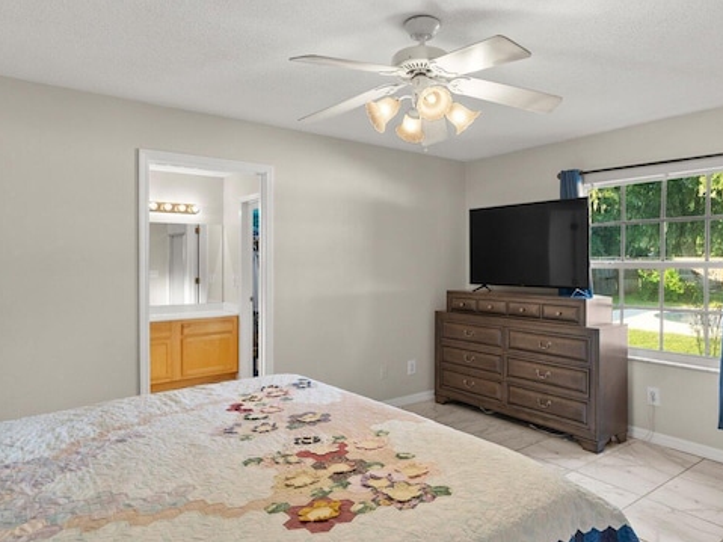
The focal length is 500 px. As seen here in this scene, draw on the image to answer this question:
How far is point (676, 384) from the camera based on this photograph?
11.6 ft

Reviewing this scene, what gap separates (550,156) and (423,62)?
109 inches

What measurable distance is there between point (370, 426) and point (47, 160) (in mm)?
2599

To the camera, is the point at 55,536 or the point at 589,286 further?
the point at 589,286

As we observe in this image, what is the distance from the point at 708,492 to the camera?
2850 millimetres

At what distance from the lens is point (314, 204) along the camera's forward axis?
13.9 ft

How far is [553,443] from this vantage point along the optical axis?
3713mm

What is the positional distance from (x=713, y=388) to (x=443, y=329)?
2.24 meters

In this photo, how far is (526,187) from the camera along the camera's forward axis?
4584 millimetres

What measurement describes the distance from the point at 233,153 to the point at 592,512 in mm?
3303

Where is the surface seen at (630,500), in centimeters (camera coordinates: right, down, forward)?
(156, 133, 280)

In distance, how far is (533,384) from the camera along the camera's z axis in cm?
393

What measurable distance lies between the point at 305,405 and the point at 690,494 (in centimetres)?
237

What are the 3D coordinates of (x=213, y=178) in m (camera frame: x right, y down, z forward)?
(-1.67, -1.05, 5.86)

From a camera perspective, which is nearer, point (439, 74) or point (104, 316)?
point (439, 74)

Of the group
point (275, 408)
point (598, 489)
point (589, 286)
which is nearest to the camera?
point (275, 408)

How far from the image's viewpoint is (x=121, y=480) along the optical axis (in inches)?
63.1

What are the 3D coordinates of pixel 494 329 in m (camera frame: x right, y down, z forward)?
(1.16, 0.51, 4.27)

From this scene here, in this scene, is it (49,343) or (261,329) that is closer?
(49,343)

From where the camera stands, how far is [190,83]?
121 inches

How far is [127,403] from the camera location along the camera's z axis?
2.42 meters

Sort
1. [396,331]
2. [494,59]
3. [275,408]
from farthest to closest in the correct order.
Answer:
[396,331] → [275,408] → [494,59]

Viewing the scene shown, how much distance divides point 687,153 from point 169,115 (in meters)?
3.69
